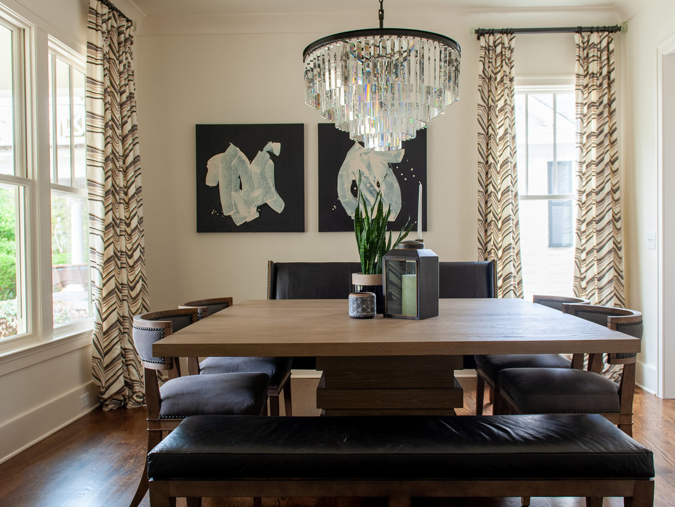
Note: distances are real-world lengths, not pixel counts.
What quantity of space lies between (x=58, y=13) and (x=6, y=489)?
8.90ft

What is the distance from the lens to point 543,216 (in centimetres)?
401

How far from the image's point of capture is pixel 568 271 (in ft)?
13.2

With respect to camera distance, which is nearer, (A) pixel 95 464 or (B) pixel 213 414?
(B) pixel 213 414

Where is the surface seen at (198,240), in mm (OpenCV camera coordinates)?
(-1167, -111, 3930)

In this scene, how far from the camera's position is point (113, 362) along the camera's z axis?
126 inches

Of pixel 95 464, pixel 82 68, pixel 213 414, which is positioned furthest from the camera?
pixel 82 68

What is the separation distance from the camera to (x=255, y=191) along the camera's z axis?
3861mm

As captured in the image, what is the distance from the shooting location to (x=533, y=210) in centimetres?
401

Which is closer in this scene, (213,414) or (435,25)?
(213,414)

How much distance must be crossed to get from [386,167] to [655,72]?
2.03 m

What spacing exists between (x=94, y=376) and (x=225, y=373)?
1.52m

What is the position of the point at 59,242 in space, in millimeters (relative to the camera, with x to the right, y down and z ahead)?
(-1820, -74, 3074)

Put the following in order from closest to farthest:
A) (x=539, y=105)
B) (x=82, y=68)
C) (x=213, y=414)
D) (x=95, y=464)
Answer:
1. (x=213, y=414)
2. (x=95, y=464)
3. (x=82, y=68)
4. (x=539, y=105)

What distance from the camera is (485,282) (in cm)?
329

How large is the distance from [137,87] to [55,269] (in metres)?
1.72

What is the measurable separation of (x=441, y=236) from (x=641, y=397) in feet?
5.98

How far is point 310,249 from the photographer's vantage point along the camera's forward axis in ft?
12.8

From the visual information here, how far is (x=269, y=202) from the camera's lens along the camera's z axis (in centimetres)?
387

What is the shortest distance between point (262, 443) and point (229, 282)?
107 inches

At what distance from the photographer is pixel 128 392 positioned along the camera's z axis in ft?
10.8

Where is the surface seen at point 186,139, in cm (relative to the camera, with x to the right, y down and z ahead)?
(-126, -95, 391)

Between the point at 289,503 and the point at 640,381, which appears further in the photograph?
the point at 640,381
